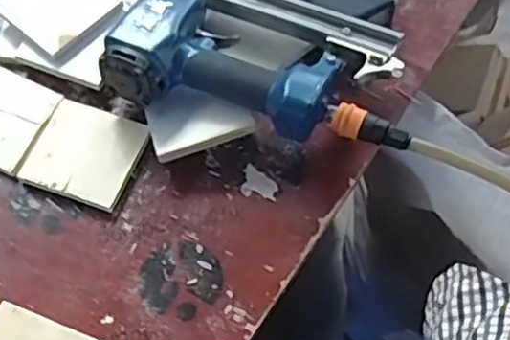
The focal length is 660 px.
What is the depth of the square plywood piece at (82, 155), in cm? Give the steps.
Edges: (36, 137), (133, 171)
Real size: about 9.3 cm
Apparent size = sqrt((133 - 36)^2 + (171 - 137)^2) = 103 px
Depth = focal length * real size / apparent size = 660 * 9.3 / 103 = 59.6 cm
